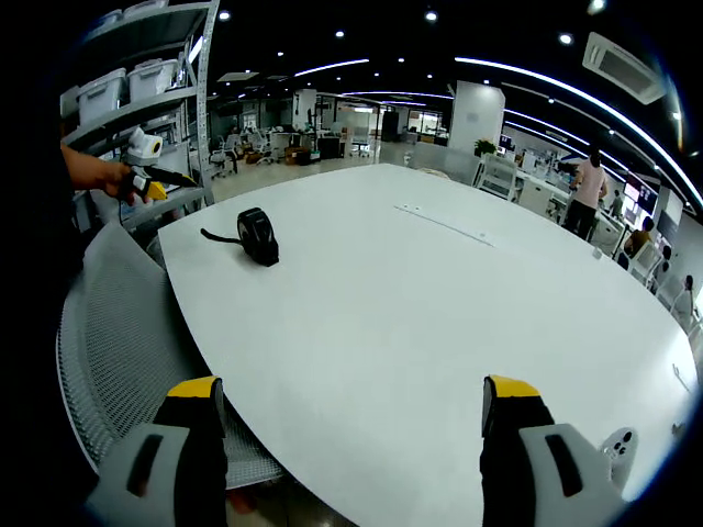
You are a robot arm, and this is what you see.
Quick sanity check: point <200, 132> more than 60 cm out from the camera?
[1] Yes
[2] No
1
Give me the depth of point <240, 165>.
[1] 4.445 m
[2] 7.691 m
1
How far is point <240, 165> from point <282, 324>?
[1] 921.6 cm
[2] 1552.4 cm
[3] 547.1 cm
3
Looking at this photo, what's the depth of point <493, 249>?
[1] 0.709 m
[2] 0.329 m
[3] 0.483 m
3
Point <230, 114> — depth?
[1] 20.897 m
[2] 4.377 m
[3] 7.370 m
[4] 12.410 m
2
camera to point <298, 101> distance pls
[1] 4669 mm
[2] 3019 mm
1
